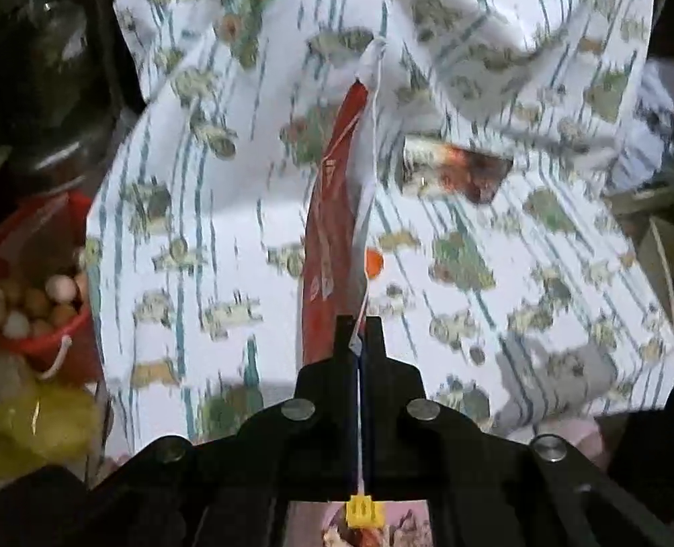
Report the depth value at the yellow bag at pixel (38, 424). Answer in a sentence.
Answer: The yellow bag at pixel (38, 424) sits 36.1 cm from the camera.
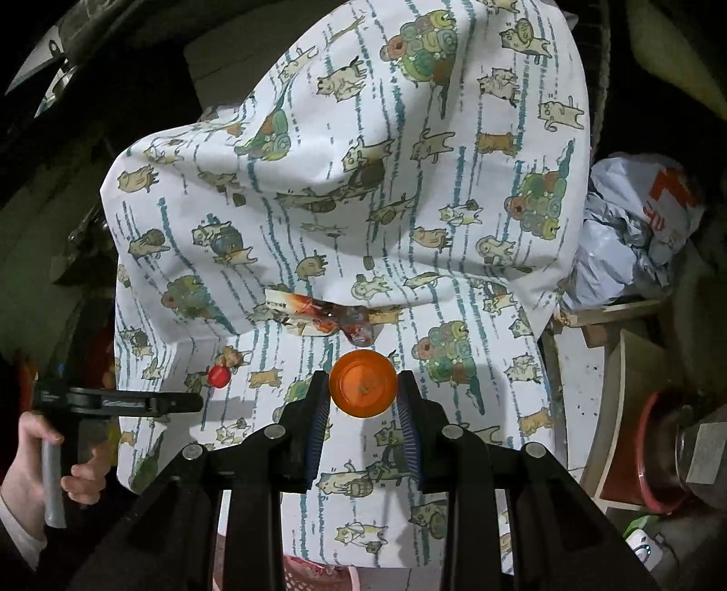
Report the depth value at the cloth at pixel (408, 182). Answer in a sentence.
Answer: The cloth at pixel (408, 182) sits 23.8 cm from the camera.
